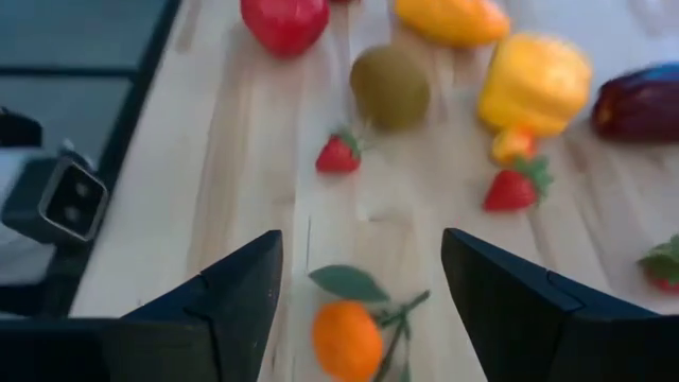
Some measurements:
lateral gap from the gripper to the orange at pixel column 347, row 340 = left by 6 mm
Vertical gripper aim correction toward the orange at pixel column 347, row 340 (wrist cam) = down
remaining stroke from fingertips to the orange at pixel column 347, row 340 = 47 mm
